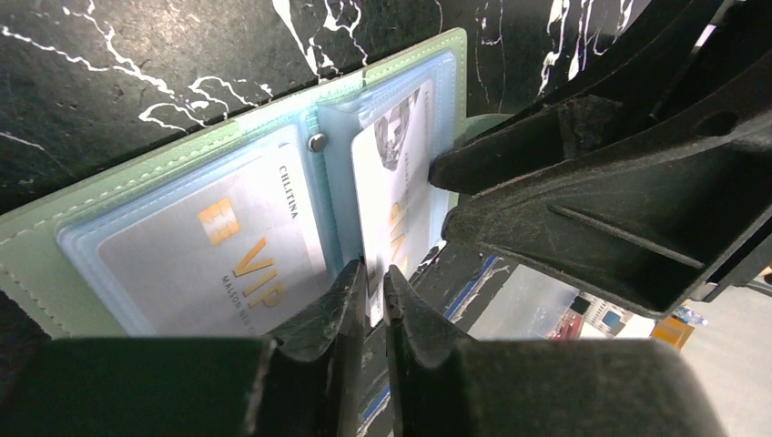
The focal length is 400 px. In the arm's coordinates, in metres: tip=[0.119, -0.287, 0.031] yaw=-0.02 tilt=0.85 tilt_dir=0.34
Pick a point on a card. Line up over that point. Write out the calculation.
Card: at (205, 268)
Going straight down, the gripper lands at: (342, 249)
Gap right in the picture ≈ -0.055 m
Gap up in the picture ≈ 0.031 m, ignoring height (the point only appears below the landing spot because of the viewpoint)
Picture right, in the arm's axes = (cos(yaw), sin(yaw)) = (cos(-0.02), sin(-0.02)) = (1.000, -0.020)
Picture up, in the arm's axes = (-sin(yaw), cos(yaw)) = (0.020, 1.000)
Move = gap right × picture right + gap up × picture up = -0.055 × (1.000, -0.020) + 0.031 × (0.020, 1.000) = (-0.054, 0.032) m
New position = tip + move = (0.119, -0.287) + (-0.054, 0.032) = (0.065, -0.255) m
Length of the move = √((-0.054)² + 0.032²) = 0.063 m
Lined up to begin with (within 0.02 m)? 0.063 ≥ 0.02, so no
